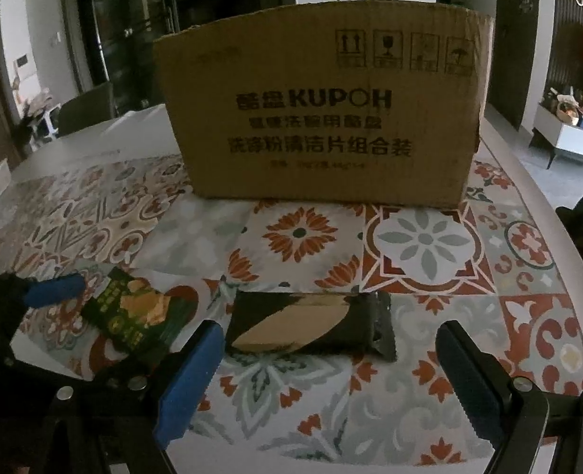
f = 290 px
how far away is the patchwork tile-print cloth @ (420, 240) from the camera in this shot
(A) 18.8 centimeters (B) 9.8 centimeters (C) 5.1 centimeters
(A)
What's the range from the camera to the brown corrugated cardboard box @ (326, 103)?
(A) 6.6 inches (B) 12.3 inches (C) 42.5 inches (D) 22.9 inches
(A)
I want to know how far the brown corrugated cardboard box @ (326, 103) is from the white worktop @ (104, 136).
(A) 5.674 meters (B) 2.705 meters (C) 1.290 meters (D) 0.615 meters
(D)
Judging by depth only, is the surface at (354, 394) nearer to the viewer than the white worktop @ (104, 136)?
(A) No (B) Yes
(B)
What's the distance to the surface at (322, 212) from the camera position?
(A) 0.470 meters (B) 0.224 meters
(B)
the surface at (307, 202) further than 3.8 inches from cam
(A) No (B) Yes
(B)
